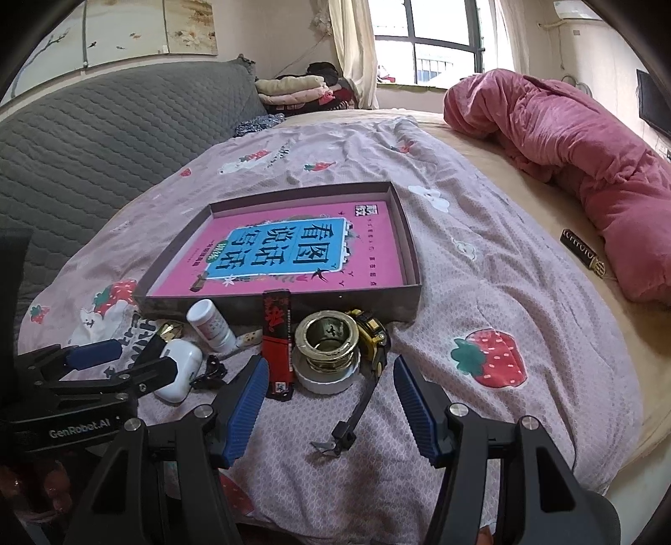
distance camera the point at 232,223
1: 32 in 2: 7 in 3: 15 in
3
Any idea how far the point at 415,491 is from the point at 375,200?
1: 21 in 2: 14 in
2
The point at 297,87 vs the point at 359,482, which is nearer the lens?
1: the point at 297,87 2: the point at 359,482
2
